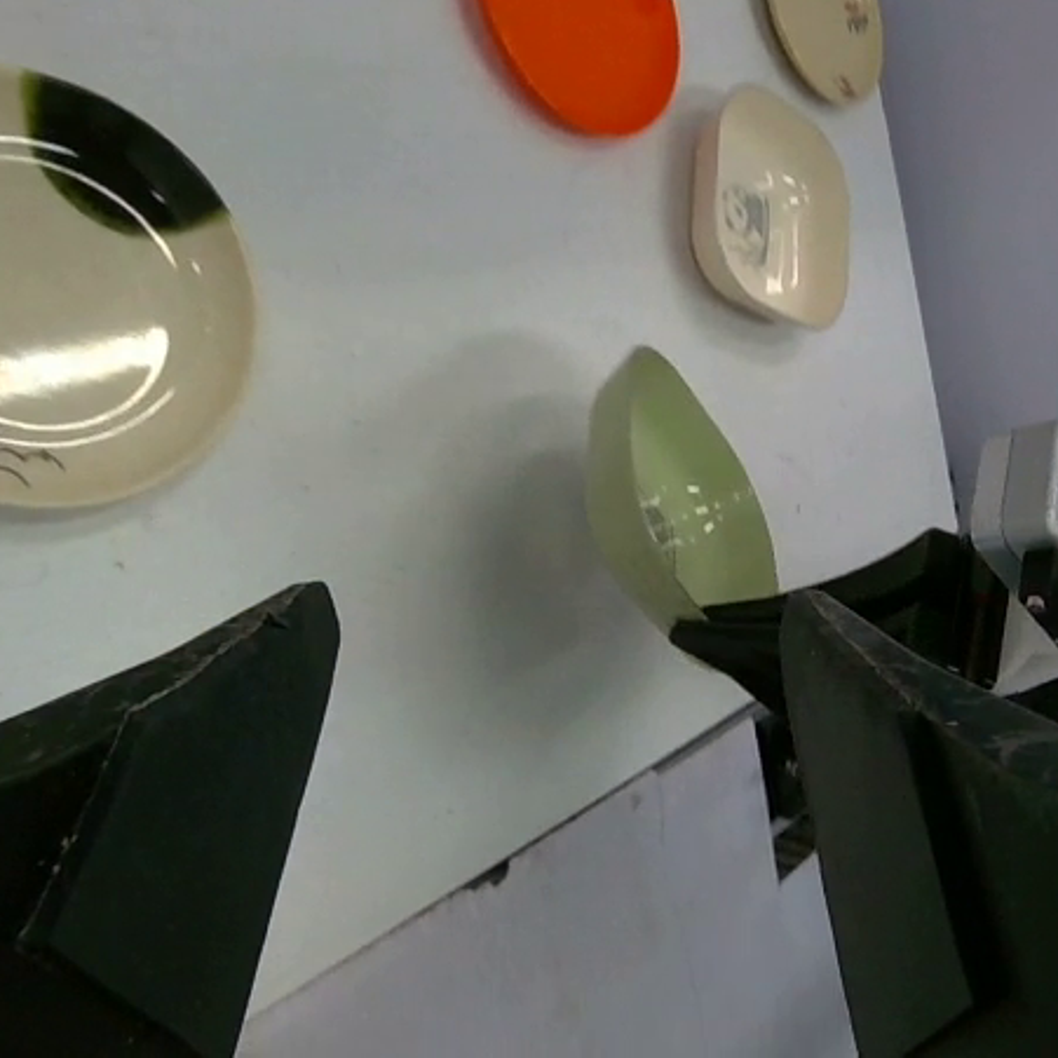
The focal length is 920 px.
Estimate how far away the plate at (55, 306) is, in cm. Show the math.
Real size ≈ 15.1 cm
Edges: (31, 505), (79, 90)
Apparent size = √((79 - 31)² + (505 - 90)²) = 418 px
Distance = focal length · real size / apparent size = 920 · 15.1 / 418 = 33.2 cm
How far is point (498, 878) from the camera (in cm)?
44.9
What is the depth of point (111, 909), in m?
0.08
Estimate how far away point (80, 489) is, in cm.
33.1
